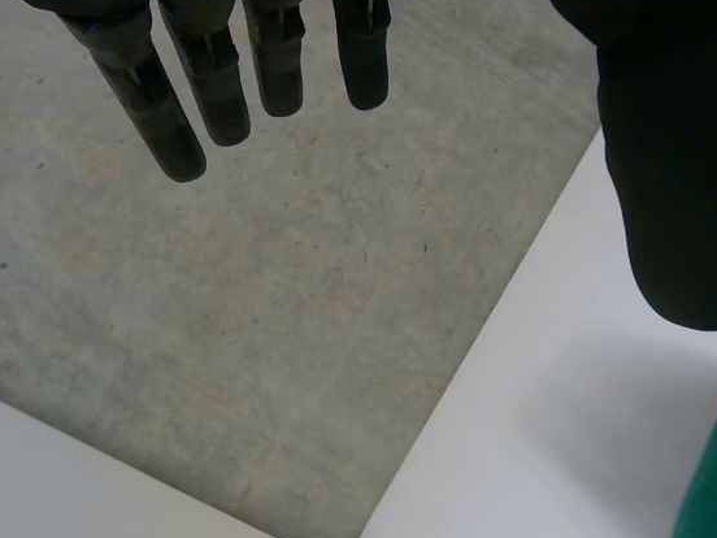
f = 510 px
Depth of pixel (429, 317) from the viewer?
56.1 cm
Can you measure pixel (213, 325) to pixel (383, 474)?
25.2 cm
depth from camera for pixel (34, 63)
51.9 cm
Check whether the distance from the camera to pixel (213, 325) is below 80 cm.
yes
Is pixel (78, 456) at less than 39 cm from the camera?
no
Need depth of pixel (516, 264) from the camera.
56.0 cm
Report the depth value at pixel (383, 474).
56.9 cm
